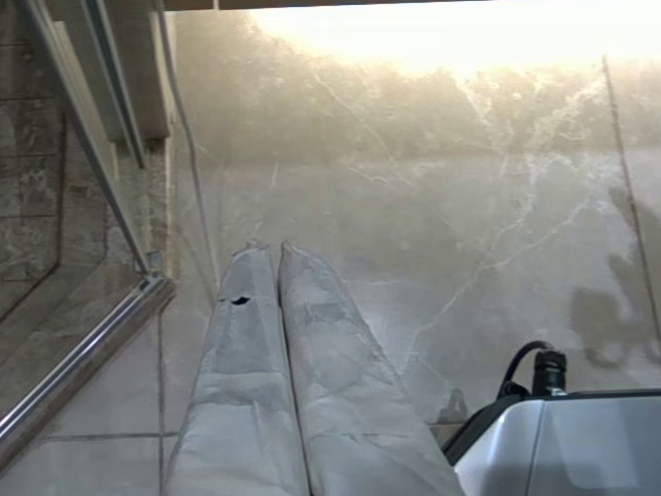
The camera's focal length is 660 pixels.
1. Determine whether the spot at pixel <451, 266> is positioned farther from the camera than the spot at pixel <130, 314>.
Yes.
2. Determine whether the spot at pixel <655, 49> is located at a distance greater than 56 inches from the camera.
No.
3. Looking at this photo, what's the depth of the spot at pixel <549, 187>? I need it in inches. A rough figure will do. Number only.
34
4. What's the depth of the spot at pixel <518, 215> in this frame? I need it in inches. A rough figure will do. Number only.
33
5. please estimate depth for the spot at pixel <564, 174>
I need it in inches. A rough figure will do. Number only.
34
